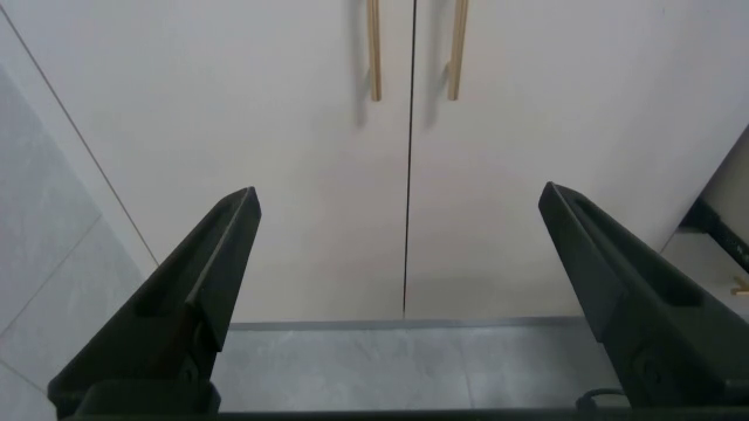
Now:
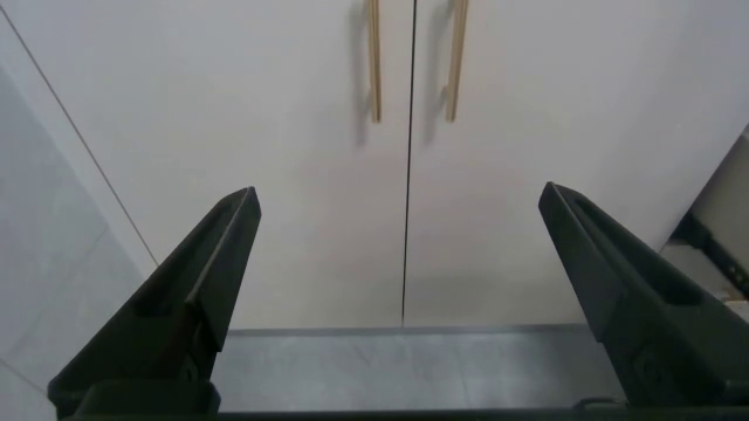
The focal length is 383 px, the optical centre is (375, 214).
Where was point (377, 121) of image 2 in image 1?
[377, 105]
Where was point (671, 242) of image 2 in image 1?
[680, 230]
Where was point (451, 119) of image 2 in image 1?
[453, 98]
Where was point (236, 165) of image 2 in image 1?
[233, 153]
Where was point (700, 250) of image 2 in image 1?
[709, 236]
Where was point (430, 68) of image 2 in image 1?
[431, 49]
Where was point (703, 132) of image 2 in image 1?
[713, 116]
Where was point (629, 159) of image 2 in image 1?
[635, 145]
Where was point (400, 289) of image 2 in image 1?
[402, 282]
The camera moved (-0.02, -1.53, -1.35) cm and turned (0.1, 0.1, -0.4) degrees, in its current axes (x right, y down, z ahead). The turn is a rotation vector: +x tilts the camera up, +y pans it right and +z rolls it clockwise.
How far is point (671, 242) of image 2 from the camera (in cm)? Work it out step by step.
In image 1: (680, 230)
Lens distortion: small
Without the rotation = (680, 230) rotated by (-0.1, -0.1, 0.4) degrees = (679, 233)
Shift in y = 233 − 242 = -9 px, too small to triangulate
Depth by eye ≈ 65.3 cm
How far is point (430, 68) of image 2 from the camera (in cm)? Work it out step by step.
In image 1: (431, 49)
Lens distortion: small
Without the rotation = (431, 49) rotated by (-0.1, -0.1, 0.4) degrees = (431, 50)
Shift in y = 50 − 68 = -18 px
Pixels from centre = 50 − 214 = -164 px
Depth = (focal length × move down − pixels from centre × move ahead) ÷ shift = (383 × (-1.53) − (-164) × (-1.35)) ÷ (-18) = (-585.99 − 221.4) ÷ (-18) = -807.39 ÷ (-18) = 44.9 cm
